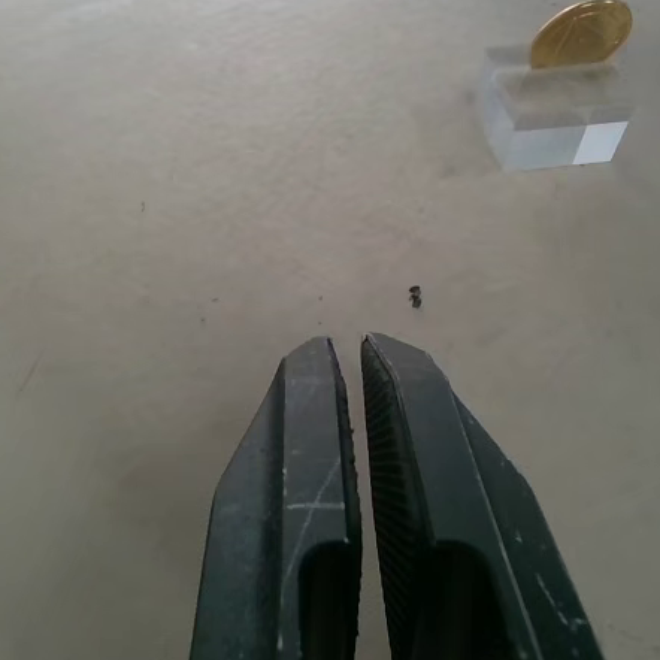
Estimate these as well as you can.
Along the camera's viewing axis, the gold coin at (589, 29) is 16.1 cm out.
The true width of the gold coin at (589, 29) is 2.5 cm.
